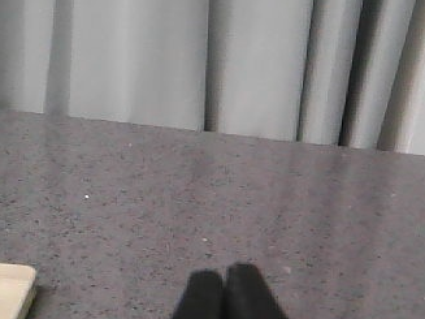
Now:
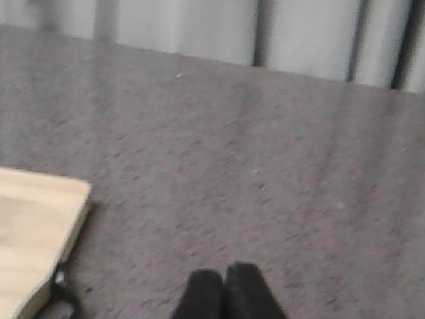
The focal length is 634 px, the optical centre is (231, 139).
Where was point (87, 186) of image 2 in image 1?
[33, 271]
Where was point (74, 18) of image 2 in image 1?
[25, 93]
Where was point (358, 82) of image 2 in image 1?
[305, 141]
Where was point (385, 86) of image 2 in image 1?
[331, 143]
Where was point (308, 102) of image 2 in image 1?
[257, 163]
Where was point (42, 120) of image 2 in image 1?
out of view
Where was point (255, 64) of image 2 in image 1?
[205, 129]
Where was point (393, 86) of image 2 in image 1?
[339, 143]
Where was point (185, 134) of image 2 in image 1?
[134, 206]
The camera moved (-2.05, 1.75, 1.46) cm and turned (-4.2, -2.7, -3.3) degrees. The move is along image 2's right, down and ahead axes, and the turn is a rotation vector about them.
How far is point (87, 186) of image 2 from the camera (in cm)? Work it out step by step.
Same point in image 1: (33, 271)
Lens distortion: small
Corrected for the turn = (33, 271) rotated by (4.2, 2.7, 3.3) degrees = (62, 211)
Shift in x = 62 - 87 = -25 px
Pixels from centre = 62 - 231 = -169 px
Depth = (focal length * move right - pixels from centre * move ahead) / shift = (634 * (-2.05) - (-169) * 1.46) / (-25) = (-1299.7 - (-246.74)) / (-25) = -1052.96 / (-25) = 42.1 cm
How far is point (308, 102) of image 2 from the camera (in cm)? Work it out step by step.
Same point in image 1: (257, 163)
Lens distortion: small
Corrected for the turn = (257, 163) rotated by (4.2, 2.7, 3.3) degrees = (287, 119)
Shift in x = 287 - 308 = -21 px
Pixels from centre = 287 - 231 = 56 px
Depth = (focal length * move right - pixels from centre * move ahead) / shift = (634 * (-2.05) - 56 * 1.46) / (-21) = (-1299.7 - 81.76) / (-21) = -1381.46 / (-21) = 65.8 cm
